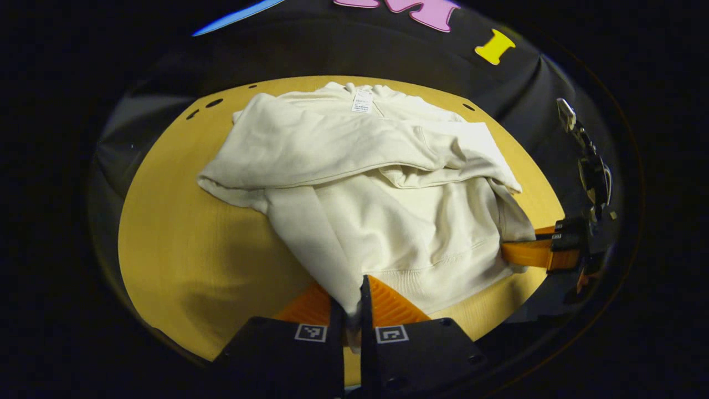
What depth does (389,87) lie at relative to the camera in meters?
0.383

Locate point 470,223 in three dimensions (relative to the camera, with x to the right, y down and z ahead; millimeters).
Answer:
(137, 25, 174)

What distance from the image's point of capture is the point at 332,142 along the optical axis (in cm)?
19.2

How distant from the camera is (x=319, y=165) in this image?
172 millimetres

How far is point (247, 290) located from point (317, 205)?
11.2cm

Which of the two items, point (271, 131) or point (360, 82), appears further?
point (360, 82)

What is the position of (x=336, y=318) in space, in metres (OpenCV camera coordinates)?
(-0.009, 0.070, 0.078)

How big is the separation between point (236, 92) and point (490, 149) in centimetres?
66.9

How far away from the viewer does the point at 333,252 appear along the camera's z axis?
0.126 metres

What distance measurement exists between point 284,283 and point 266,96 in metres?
0.312

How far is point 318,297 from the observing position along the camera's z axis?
0.331 ft

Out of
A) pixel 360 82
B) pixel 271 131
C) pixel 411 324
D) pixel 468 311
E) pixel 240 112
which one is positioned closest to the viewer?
pixel 411 324

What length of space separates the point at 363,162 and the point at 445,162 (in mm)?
106

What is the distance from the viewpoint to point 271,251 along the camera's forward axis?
5.76 inches

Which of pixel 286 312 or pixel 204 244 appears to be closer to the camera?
pixel 286 312

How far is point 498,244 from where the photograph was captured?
0.495ft

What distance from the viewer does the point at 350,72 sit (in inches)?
15.59

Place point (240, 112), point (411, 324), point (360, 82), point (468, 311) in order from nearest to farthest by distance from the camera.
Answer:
point (411, 324) < point (468, 311) < point (240, 112) < point (360, 82)

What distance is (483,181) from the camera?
0.629ft

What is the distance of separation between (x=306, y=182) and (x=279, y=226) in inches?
2.05

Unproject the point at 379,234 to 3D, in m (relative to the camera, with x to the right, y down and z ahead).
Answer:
(0.024, 0.031, 0.157)

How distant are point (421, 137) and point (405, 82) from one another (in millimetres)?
446
